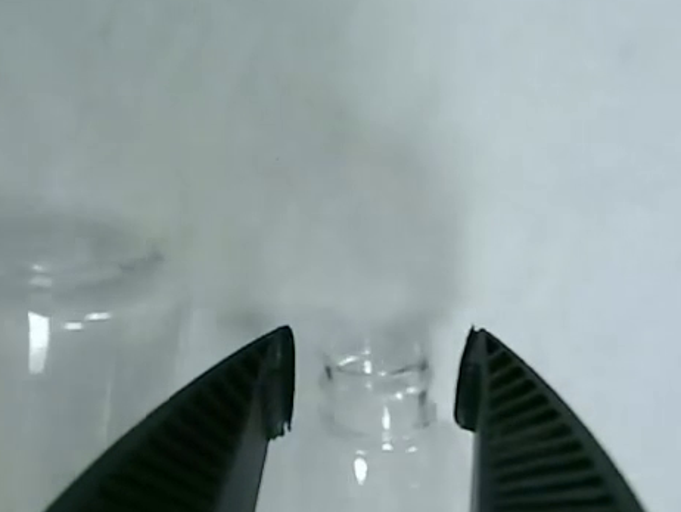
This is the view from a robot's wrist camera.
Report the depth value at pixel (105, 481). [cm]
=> Approx. 9.2cm
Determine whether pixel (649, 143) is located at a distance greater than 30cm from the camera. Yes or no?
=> No
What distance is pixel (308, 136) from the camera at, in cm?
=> Approx. 13.1cm
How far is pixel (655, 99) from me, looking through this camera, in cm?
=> Approx. 13.7cm
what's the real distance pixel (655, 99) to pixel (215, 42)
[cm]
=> Approx. 8.8cm
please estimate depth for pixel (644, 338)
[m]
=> Approx. 0.153m
